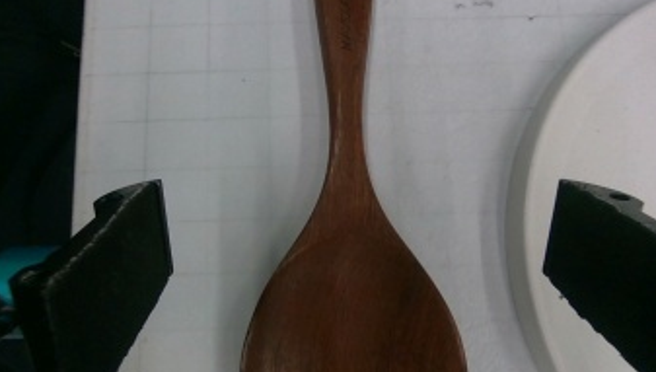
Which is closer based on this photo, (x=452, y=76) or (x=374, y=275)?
(x=374, y=275)

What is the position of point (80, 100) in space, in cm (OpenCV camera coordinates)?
(-9.6, -3.3, 15.9)

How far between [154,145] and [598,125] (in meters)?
0.163

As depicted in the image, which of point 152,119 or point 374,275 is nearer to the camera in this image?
point 374,275

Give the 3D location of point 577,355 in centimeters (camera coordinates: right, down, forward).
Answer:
(8.2, 5.6, 14.2)

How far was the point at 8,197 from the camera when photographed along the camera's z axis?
242 millimetres

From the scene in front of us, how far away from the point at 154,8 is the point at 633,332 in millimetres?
181

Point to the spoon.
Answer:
(351,269)

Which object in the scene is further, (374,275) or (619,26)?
(619,26)

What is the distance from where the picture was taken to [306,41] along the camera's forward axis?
16.6cm

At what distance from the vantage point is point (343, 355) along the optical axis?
13.7cm

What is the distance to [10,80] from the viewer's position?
0.247 meters

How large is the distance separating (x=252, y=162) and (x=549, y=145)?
0.352 ft

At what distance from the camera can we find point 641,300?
0.249 feet

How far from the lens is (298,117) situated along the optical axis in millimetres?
162

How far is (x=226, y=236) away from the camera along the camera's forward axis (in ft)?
0.506

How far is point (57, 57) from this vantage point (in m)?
0.268

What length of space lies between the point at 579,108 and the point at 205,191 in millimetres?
139
